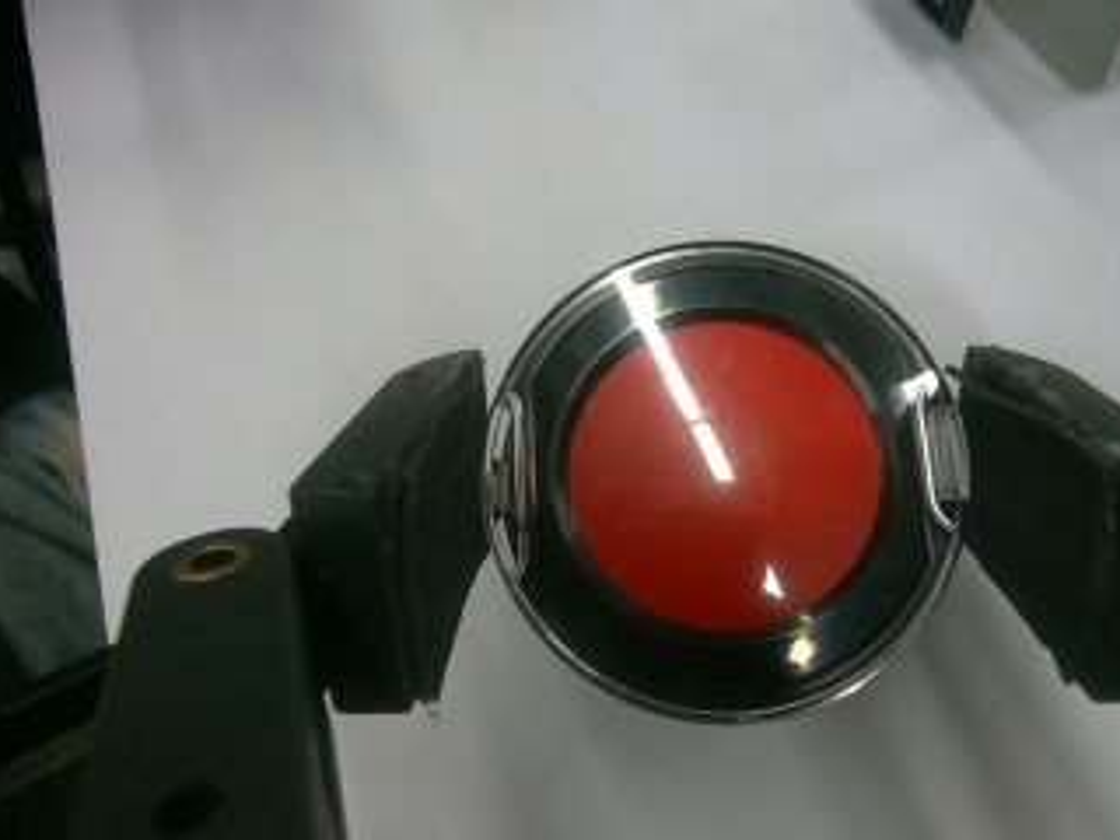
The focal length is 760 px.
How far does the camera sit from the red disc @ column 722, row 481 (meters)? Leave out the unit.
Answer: 0.084
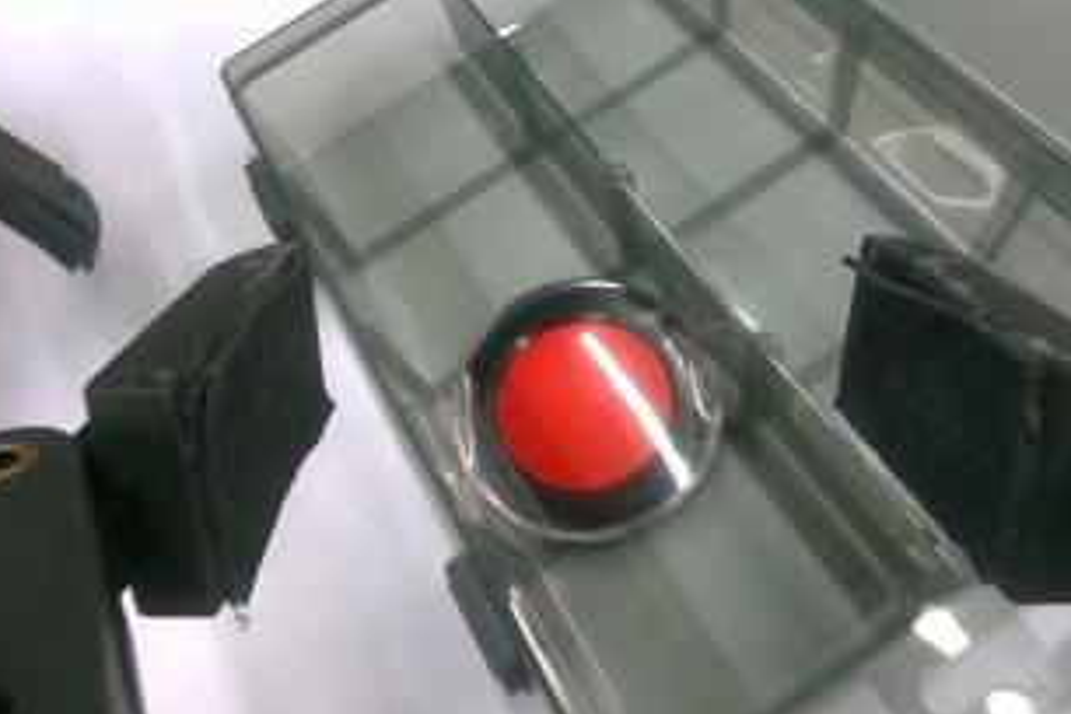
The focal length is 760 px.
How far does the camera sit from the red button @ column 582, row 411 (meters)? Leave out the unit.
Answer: 0.172
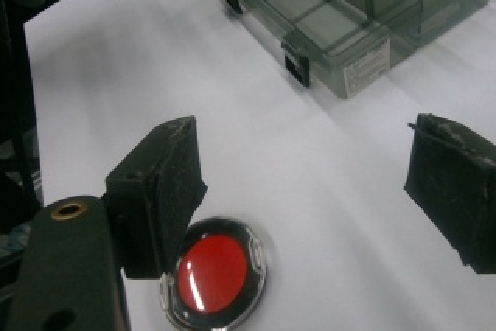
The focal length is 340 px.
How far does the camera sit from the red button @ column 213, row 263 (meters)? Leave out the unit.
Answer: 0.179
